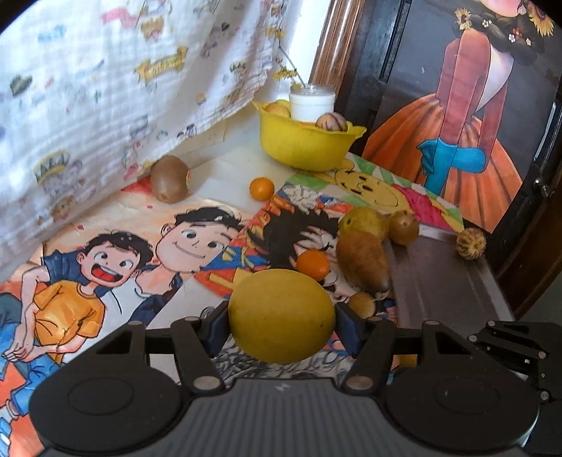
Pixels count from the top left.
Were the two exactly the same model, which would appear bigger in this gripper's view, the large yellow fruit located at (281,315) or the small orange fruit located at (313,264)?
the large yellow fruit
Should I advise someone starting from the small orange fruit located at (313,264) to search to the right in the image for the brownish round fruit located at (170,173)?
no
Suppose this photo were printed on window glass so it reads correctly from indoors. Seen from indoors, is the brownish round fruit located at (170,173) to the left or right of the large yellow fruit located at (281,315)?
left
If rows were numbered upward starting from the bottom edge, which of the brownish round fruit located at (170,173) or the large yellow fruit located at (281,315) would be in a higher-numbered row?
the brownish round fruit
